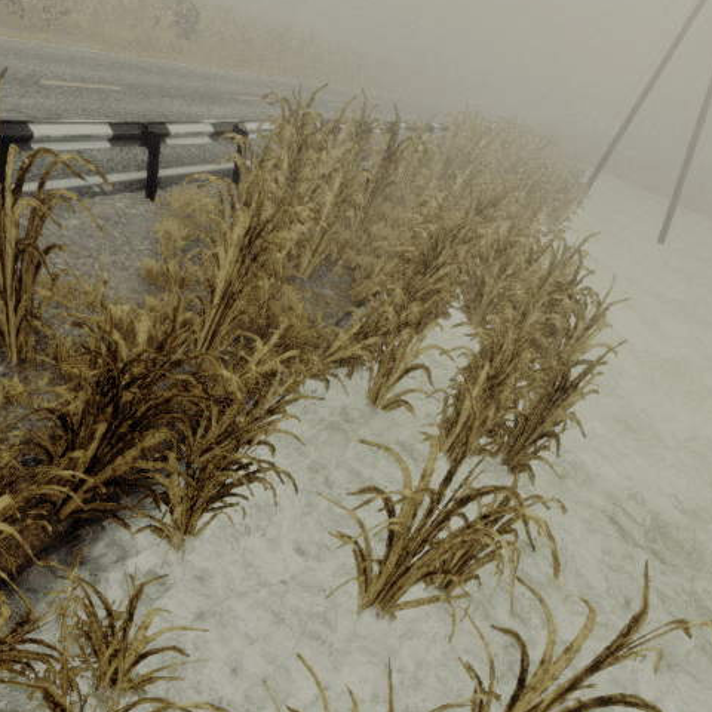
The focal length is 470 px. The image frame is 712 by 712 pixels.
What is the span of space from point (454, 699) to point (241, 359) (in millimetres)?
3309

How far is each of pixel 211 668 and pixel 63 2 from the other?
19.9m

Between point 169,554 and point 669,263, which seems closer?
point 169,554

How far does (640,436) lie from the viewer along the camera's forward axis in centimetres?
703

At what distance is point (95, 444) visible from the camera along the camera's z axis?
2315 mm

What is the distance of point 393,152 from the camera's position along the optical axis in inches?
295

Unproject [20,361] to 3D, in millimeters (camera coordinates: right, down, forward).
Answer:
(-2608, 47, 3659)

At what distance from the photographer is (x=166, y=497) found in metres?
3.15

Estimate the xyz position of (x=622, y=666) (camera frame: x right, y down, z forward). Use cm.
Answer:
(216, 253, 379)

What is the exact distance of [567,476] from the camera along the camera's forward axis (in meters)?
5.62

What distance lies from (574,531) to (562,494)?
503 mm

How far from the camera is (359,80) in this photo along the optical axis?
32920mm

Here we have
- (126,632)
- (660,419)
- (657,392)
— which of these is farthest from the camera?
(657,392)

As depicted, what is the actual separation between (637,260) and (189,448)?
19482mm

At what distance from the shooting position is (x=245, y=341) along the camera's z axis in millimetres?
4825

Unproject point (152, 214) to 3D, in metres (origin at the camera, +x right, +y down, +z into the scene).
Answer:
(-2.77, -1.91, 6.48)

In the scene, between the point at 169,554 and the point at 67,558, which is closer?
the point at 67,558

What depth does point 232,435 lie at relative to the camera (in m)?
3.44

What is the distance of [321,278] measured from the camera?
6.63 m

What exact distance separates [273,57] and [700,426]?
80.3 ft

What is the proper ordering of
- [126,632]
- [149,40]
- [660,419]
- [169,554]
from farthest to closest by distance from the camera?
[149,40], [660,419], [169,554], [126,632]

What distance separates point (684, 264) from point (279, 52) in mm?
21576

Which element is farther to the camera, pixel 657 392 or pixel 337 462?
pixel 657 392
